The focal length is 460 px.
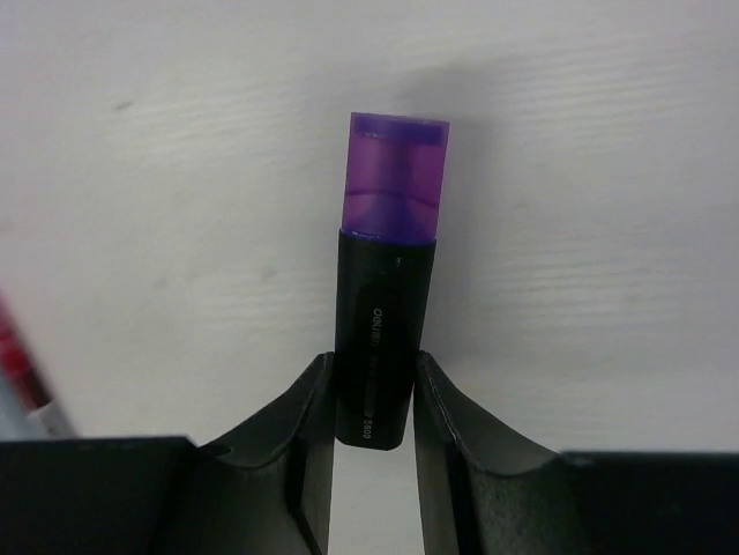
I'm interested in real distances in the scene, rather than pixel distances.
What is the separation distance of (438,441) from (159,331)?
0.449 ft

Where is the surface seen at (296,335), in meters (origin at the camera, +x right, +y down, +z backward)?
(-0.031, 0.019, -0.168)

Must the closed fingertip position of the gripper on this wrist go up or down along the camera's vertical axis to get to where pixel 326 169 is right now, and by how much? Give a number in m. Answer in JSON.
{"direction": "up", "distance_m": 0.055}

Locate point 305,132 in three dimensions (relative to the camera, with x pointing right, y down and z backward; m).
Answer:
(-0.023, -0.048, -0.143)

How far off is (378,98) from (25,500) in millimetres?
129

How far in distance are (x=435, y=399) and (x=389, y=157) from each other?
61 millimetres

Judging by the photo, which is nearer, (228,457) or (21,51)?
(228,457)

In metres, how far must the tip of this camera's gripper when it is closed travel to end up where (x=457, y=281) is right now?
0.034

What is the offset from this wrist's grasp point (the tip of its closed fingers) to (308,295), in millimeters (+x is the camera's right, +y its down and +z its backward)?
(-23, -14, -13)

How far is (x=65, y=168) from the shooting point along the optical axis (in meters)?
0.159

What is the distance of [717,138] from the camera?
127mm

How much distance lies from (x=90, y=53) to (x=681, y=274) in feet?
0.659

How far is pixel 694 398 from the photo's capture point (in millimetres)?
154

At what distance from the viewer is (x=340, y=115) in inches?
5.50

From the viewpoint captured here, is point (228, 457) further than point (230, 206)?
No

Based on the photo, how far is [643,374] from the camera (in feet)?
0.505

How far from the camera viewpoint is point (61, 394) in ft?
0.641

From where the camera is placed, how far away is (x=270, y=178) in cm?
15.0

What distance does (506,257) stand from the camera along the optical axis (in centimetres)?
14.7

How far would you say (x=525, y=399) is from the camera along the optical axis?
0.537ft

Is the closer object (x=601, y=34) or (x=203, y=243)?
(x=601, y=34)

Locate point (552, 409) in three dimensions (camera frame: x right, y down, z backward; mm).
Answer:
(63, 45, -163)

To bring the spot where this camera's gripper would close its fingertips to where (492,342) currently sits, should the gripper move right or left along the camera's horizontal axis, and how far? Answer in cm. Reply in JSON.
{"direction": "right", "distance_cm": 4.1}

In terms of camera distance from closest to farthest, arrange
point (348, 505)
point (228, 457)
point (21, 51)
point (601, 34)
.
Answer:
point (228, 457), point (601, 34), point (21, 51), point (348, 505)

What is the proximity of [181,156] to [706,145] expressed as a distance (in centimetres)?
16.1

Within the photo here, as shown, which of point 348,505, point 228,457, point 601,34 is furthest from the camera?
point 348,505
